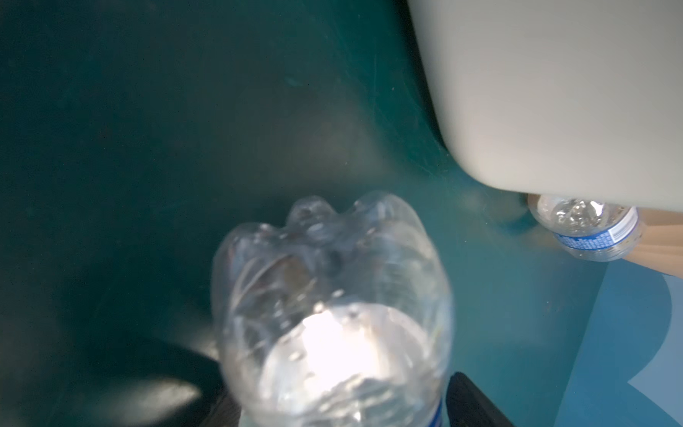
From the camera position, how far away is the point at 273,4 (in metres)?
0.083

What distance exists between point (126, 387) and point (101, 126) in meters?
0.066

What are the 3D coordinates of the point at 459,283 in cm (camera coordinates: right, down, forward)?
(8.1, 4.6, 17.4)

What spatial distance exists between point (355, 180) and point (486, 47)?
0.060 metres

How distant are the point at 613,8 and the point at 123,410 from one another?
0.162 m

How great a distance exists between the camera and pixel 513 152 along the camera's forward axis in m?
0.107

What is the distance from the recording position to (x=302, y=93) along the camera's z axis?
0.299ft

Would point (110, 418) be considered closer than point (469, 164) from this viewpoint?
Yes

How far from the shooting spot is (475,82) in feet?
0.328

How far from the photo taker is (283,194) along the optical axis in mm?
91

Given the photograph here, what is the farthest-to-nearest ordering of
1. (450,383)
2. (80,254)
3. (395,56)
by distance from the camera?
(395,56), (450,383), (80,254)

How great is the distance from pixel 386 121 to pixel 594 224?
0.185 m

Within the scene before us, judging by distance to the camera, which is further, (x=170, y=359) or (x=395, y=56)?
(x=395, y=56)

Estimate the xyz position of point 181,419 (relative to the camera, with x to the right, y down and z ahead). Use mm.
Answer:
(-53, 63, 79)

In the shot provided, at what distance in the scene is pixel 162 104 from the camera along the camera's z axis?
69mm

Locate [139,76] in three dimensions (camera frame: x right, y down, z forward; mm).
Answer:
(-49, -31, 66)

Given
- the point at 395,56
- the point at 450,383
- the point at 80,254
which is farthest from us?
the point at 395,56

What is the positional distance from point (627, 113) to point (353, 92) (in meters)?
0.082

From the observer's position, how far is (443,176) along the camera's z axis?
0.144 m

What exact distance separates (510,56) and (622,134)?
0.128 feet

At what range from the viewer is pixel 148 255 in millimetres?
70

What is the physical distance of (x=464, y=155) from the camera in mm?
125

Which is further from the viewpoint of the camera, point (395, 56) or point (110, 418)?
point (395, 56)
